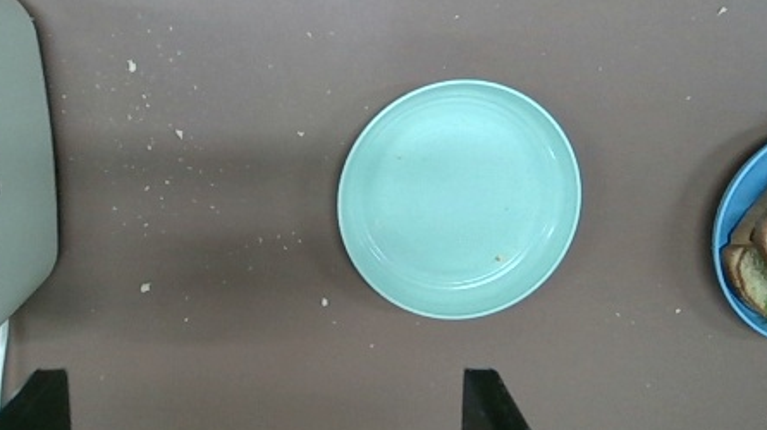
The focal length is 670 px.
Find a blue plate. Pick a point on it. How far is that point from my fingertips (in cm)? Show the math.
Where the fingertips would meet: at (268, 383), depth ~ 16.4 cm
Blue plate: at (460, 184), depth ~ 55.5 cm
Forward = object depth - fingertip depth = 55.5 - 16.4 = 39.1 cm
Right of the fingertips ~ 13.5 cm
Down from the fingertips ~ -1.8 cm
Straight-line distance = sqrt(forward**2 + right**2 + down**2) = sqrt(39.1**2 + 13.5**2 + (-1.8)**2) = 41.4 cm
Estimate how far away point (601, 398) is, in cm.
59.4
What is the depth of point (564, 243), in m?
0.555
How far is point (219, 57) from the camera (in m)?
0.536
